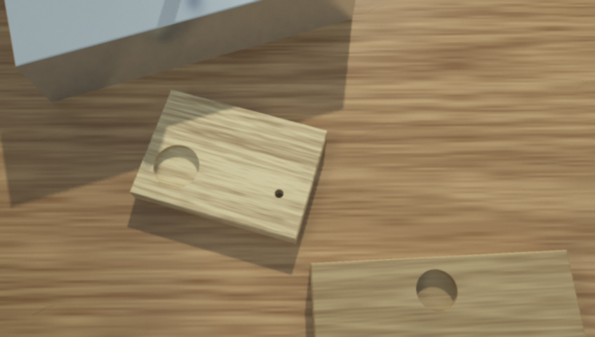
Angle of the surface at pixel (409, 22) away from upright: 90°
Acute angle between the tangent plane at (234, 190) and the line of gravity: 90°
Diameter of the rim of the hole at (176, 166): 2 cm
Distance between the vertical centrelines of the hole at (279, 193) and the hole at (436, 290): 8 cm
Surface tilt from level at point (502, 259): 0°
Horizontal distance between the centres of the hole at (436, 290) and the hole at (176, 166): 13 cm
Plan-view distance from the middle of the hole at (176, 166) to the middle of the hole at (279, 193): 5 cm
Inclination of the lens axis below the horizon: 71°
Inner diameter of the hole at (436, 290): 2 cm
